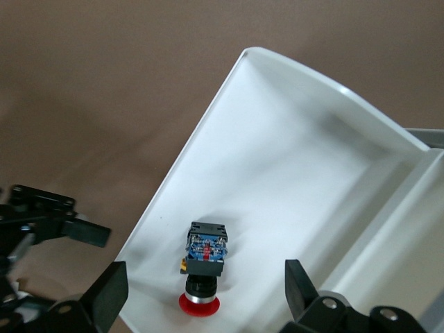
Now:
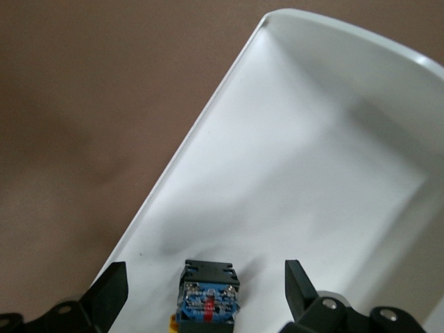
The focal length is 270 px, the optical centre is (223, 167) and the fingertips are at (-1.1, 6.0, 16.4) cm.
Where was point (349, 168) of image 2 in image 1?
[311, 157]
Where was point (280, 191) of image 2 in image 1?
[259, 173]
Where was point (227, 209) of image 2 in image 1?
[221, 185]
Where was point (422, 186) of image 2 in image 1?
[367, 170]
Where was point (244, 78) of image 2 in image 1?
[231, 93]
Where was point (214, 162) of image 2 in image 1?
[210, 154]
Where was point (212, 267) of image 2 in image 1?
[210, 226]
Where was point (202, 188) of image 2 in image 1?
[203, 172]
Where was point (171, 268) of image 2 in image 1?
[182, 226]
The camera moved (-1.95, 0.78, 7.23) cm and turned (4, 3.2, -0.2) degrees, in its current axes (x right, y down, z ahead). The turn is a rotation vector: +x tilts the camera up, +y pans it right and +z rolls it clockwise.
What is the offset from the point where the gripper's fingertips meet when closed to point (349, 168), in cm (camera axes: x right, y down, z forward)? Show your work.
Match in image 1: (311, 157)
Lens distortion: small
Corrected for the turn = (311, 157) rotated by (-4, -3.2, 0.2) degrees = (295, 176)
Disparity in x = 295 − 349 = -54 px
Pixels from centre = 295 − 223 = 72 px
Depth = (focal length × move right − pixels from centre × move ahead) / disparity = (270 × (-1.95) − 72 × 7.23) / (-54) = (-526.5 − 520.56) / (-54) = -1047.06 / (-54) = 19.4 cm
Right of the camera ≈ 9.2 cm
Down from the camera ≈ 0.0 cm
From the fingertips = (right, down, depth) − fingertips = (9.2, 0.0, 19.4) − (-1.1, 6.0, 16.4) = (10.3, -6.0, 3.0) cm
Between the fingers? no
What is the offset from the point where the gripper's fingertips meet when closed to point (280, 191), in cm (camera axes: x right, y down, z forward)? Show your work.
Match in image 1: (259, 173)
Lens distortion: small
Corrected for the turn = (259, 173) rotated by (-4, -3.2, 0.2) degrees = (244, 192)
Disparity in x = 244 − 280 = -36 px
Pixels from centre = 244 − 223 = 21 px
Depth = (focal length × move right − pixels from centre × move ahead) / disparity = (270 × (-1.95) − 21 × 7.23) / (-36) = (-526.5 − 151.83) / (-36) = -678.33 / (-36) = 18.8 cm
Right of the camera = (x − centre x) × depth / focal length = (280 − 223) × 18.8 / 270 = 4.0 cm
Down from the camera = (y − centre y) × depth / focal length = (191 − 167) × 18.8 / 270 = 1.7 cm
From the fingertips = (right, down, depth) − fingertips = (4.0, 1.7, 18.8) − (-1.1, 6.0, 16.4) = (5.1, -4.3, 2.4) cm
Between the fingers? no
